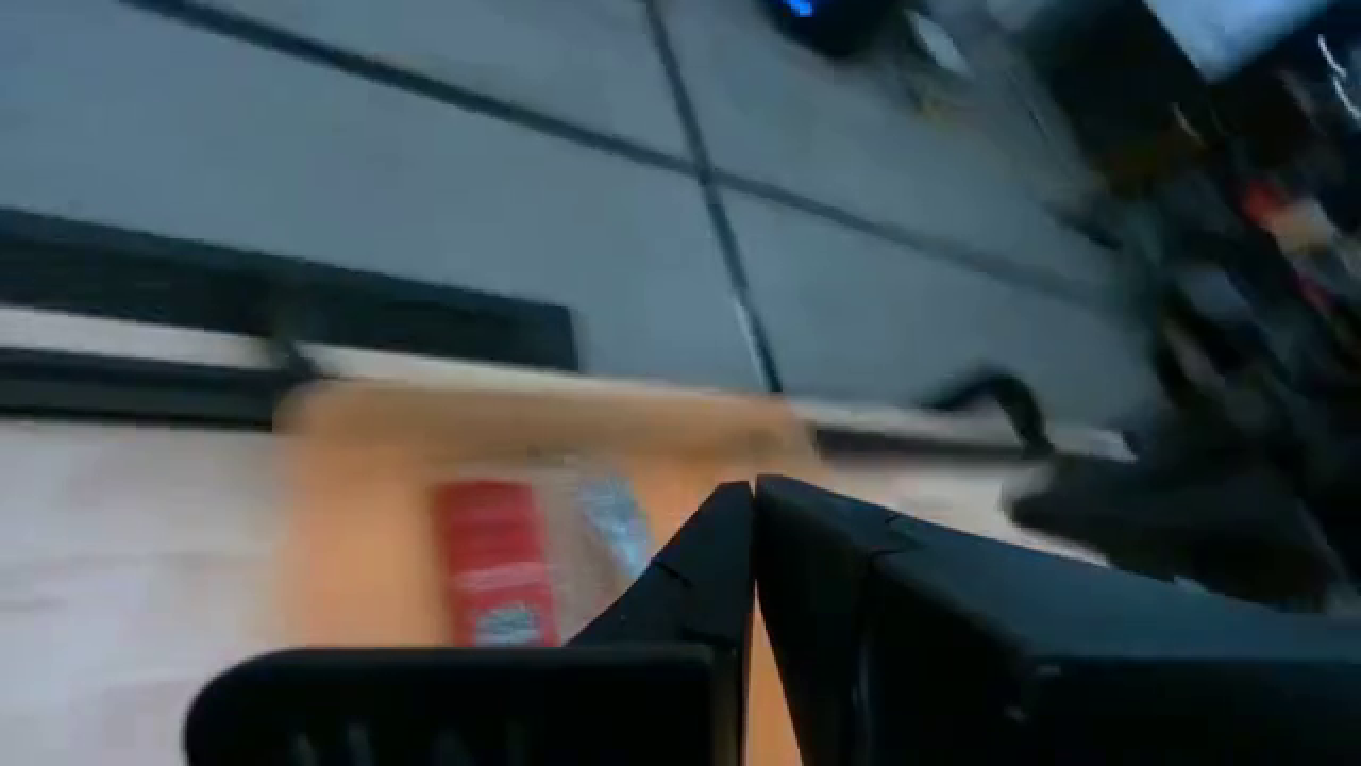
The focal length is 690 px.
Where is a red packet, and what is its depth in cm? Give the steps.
Pixel: (490, 524)
Edges: (445, 571), (546, 557)
Span in the image = sqrt((546 - 445)**2 + (571 - 557)**2) = 102 px
True span ~ 4.3 cm
Distance = focal length * true span / span in the image = 690 * 4.3 / 102 = 29.1 cm
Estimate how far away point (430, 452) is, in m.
0.305
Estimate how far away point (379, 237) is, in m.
1.331
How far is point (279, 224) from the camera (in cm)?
122.4
